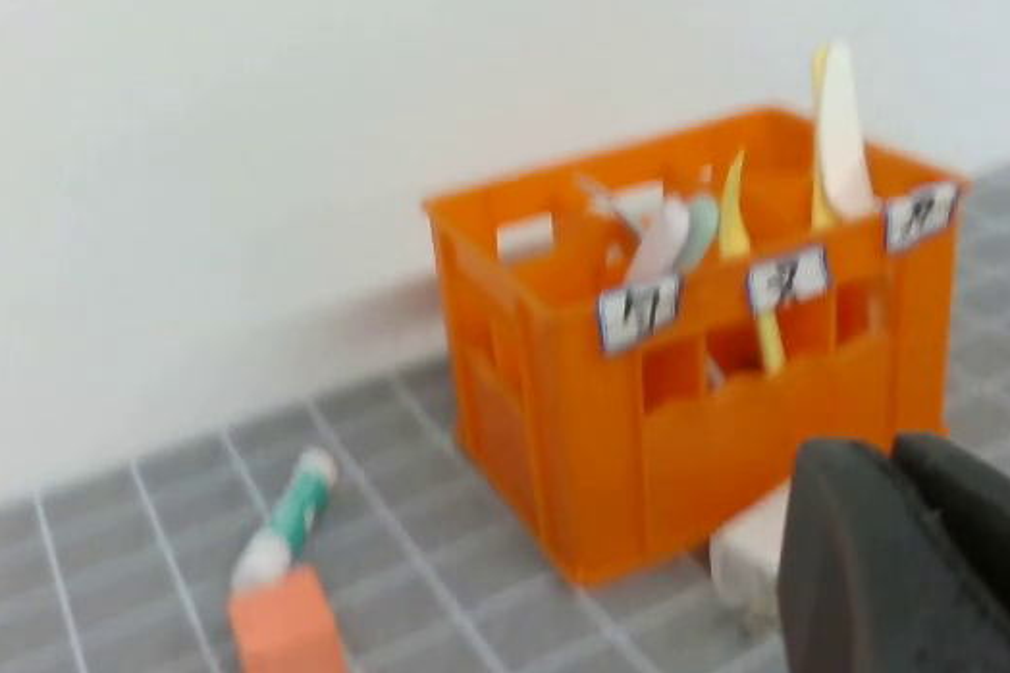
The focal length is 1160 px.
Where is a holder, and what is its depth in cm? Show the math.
Position in the image: (716, 407)
Edges: (458, 415), (958, 222)
Size in pixels = sqrt((958 - 458)**2 + (415 - 222)**2) = 536 px
Physical size ~ 24.5 cm
Depth = focal length * physical size / size in pixels = 1160 * 24.5 / 536 = 53.0 cm
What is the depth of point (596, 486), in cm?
48.2
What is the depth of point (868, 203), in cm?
56.9
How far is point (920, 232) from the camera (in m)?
0.495
